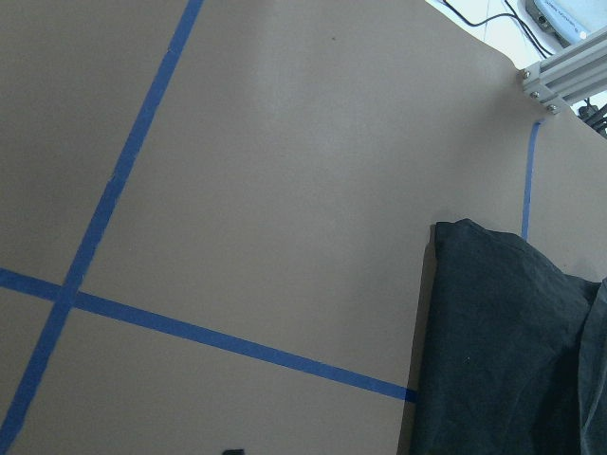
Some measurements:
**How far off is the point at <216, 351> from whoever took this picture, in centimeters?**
30.2 cm

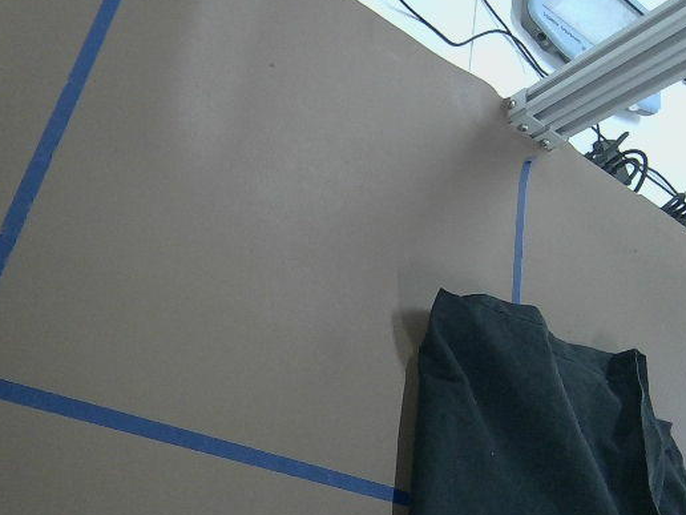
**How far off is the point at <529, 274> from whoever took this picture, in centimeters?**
58.5 cm

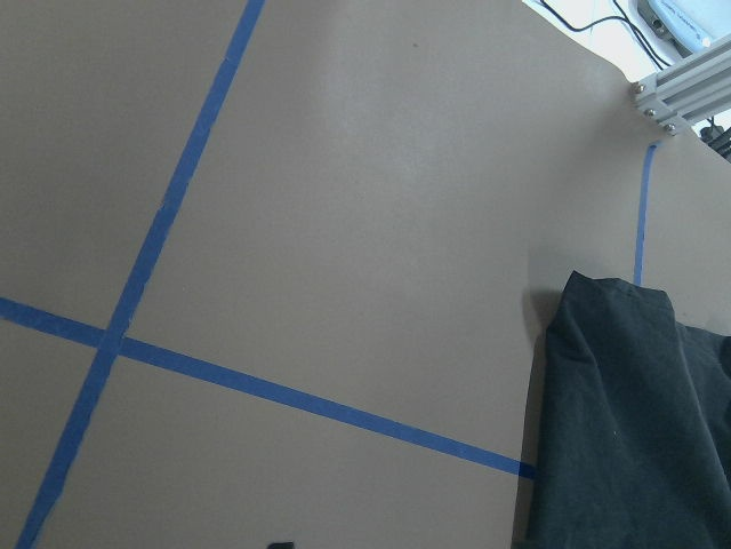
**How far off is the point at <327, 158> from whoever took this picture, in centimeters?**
36.0 cm

